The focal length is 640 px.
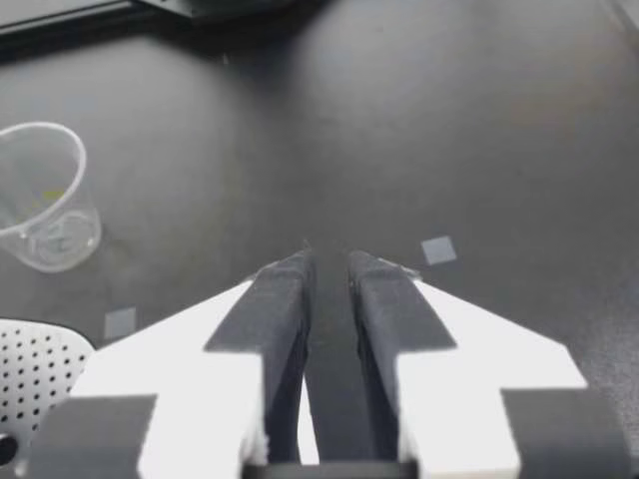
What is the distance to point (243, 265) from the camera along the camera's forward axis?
0.415m

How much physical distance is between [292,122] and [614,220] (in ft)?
0.779

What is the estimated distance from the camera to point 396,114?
47.7cm

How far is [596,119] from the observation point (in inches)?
17.88

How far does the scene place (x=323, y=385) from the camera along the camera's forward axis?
364 millimetres

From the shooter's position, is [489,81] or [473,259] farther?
[489,81]

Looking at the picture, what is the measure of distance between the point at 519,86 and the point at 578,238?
13.9cm

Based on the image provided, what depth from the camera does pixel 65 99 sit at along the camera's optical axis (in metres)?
0.523

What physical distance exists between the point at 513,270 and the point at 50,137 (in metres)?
0.312

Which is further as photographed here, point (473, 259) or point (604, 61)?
point (604, 61)

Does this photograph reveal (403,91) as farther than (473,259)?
Yes

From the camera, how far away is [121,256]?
42.9 centimetres

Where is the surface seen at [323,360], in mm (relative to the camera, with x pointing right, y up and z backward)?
(-9, -73, -372)

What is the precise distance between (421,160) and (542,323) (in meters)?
0.144

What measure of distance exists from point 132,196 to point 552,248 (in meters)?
0.291

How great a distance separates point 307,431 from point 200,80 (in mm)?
305

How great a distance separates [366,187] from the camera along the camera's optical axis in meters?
0.441

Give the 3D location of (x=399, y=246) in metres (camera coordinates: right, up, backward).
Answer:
(0.039, -0.007, -0.411)

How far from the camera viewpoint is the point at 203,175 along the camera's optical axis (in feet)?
1.516

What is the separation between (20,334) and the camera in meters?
0.375

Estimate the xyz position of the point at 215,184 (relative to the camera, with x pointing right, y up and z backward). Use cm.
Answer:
(-8.9, 3.7, -45.6)
